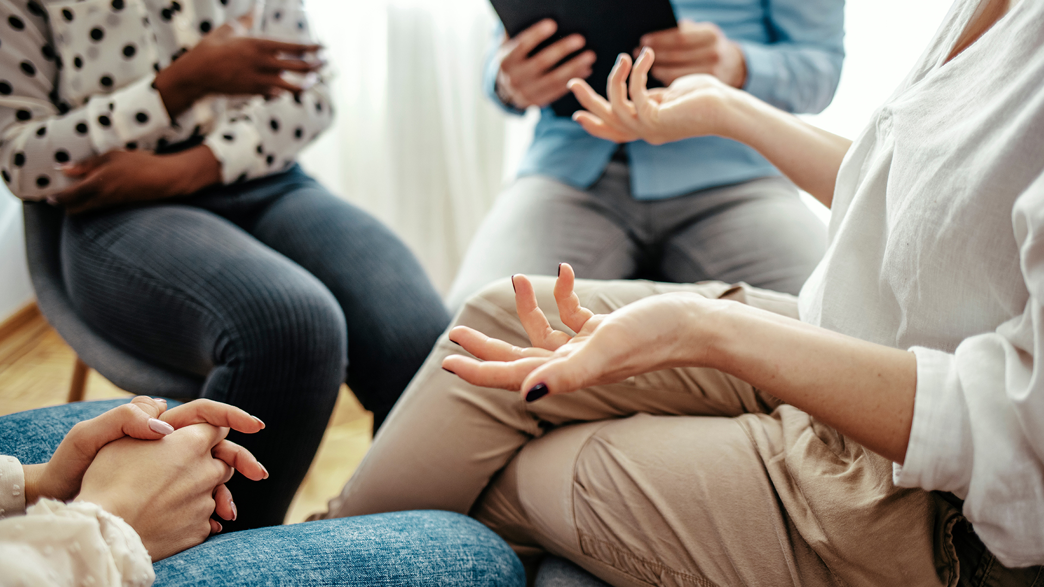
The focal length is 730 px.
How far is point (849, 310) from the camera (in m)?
0.51
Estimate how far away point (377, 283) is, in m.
0.81
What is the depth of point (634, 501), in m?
0.51
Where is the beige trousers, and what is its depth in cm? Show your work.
Position in the image: (652, 471)
Endpoints: (391, 419), (950, 523)
Apparent size = √((950 - 391)² + (523 - 419)²) = 569 px
True size ≈ 40.5 cm
Distance = focal length · true size / apparent size = 730 · 40.5 / 569 = 52.0 cm
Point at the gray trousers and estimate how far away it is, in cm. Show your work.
Position in the image: (644, 234)
Endpoints: (472, 240), (822, 231)
Apparent size = √((822 - 472)² + (240 - 231)²) = 350 px
True size ≈ 41.5 cm
Distance = focal length · true size / apparent size = 730 · 41.5 / 350 = 86.6 cm
